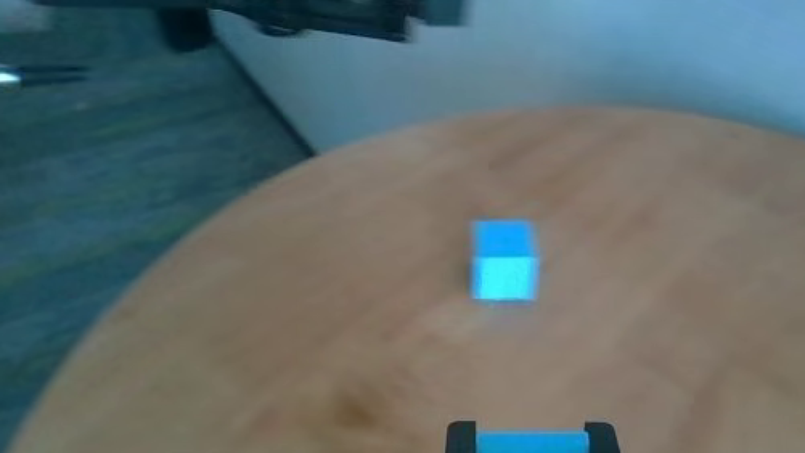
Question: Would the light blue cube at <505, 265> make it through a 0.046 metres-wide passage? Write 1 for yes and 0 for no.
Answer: 1

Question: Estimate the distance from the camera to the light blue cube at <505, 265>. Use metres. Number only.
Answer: 0.324

